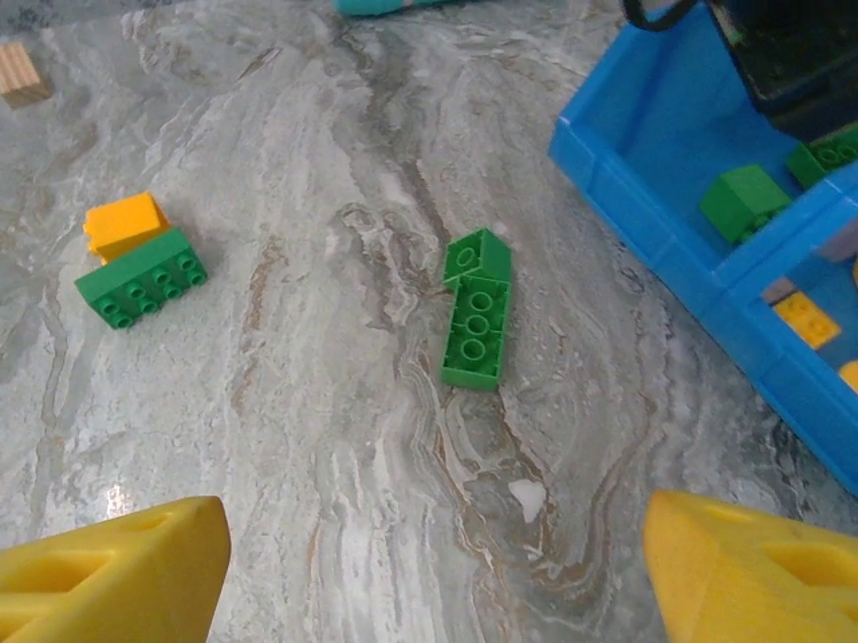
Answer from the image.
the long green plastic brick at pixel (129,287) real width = 3.6 cm
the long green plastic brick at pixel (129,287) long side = 6.3 cm
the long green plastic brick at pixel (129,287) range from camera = 29.6 cm
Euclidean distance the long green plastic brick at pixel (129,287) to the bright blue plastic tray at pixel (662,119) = 37.7 cm
